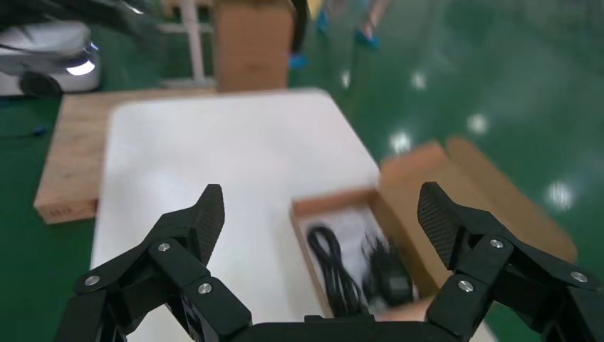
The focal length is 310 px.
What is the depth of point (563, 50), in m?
2.804
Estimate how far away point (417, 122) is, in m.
2.013
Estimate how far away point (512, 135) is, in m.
1.998
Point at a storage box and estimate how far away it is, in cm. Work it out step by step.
Location: (252, 21)
Edges: (214, 45), (289, 45)
Size in the image = 289 − 214 = 75 px
Physical size ≈ 27.1 cm
Distance = focal length × physical size / size in the image = 310 × 27.1 / 75 = 112.0 cm
